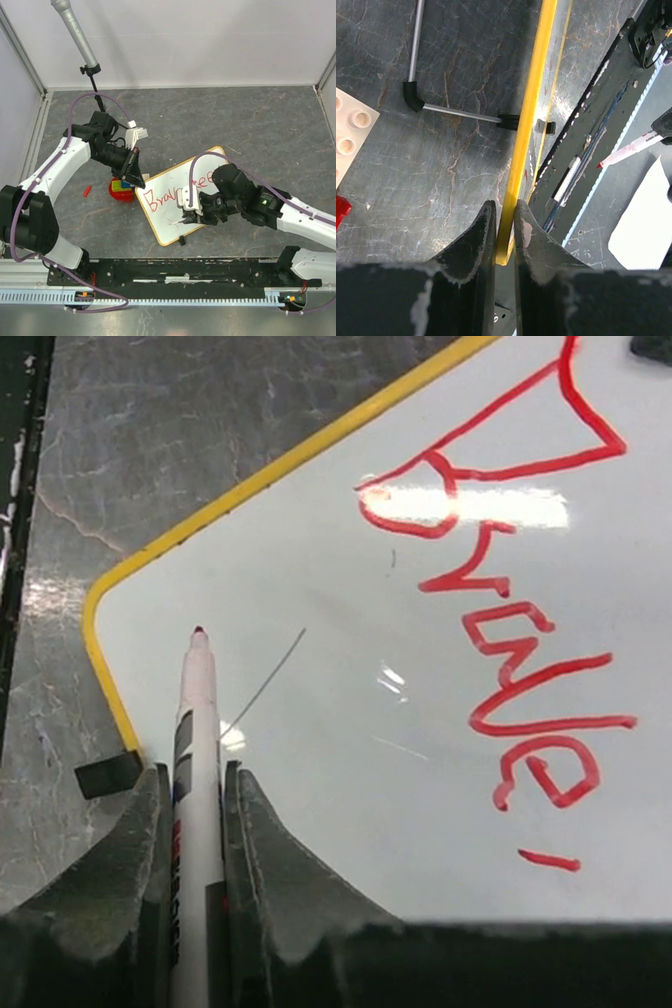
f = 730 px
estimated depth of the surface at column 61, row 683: 28.3 centimeters
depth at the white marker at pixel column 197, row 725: 15.4 centimeters
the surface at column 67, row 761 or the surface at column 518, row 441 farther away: the surface at column 67, row 761
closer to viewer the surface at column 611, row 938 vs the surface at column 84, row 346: the surface at column 611, row 938
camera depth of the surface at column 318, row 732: 23.3 centimeters
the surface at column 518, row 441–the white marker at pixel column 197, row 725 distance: 11.5 centimeters
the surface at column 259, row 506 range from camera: 23.2 centimeters
